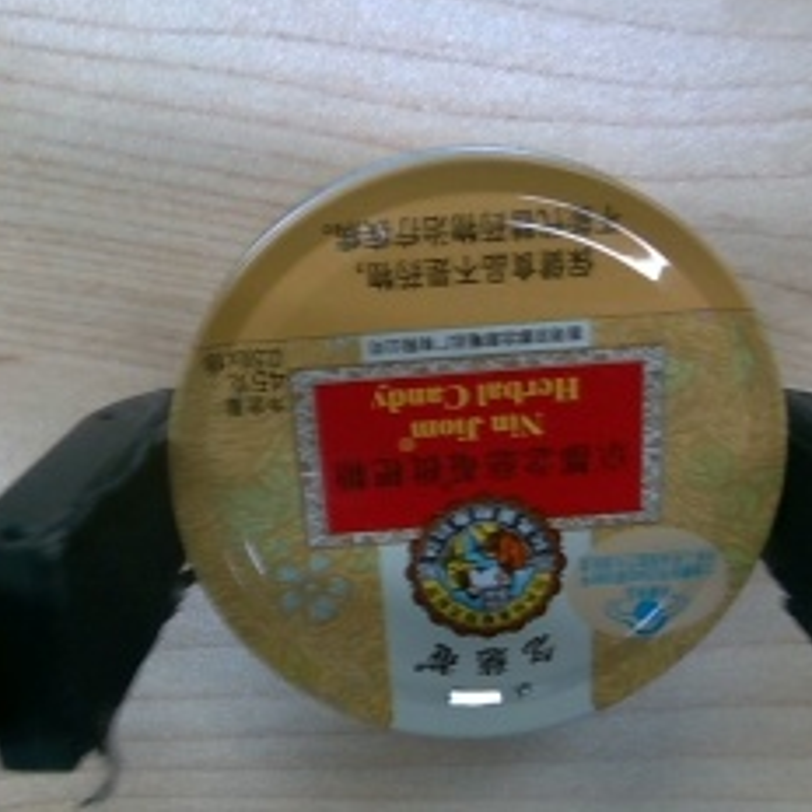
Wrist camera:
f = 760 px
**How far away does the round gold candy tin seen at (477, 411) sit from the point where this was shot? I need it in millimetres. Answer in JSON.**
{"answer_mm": 73}

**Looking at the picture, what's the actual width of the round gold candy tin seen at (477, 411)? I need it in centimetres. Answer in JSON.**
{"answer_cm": 6.0}

